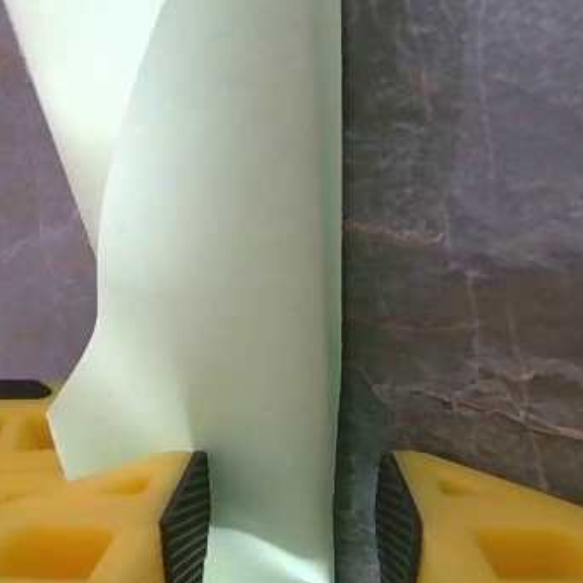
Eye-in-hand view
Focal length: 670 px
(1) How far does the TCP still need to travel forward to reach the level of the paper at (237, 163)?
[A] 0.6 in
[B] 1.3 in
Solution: A
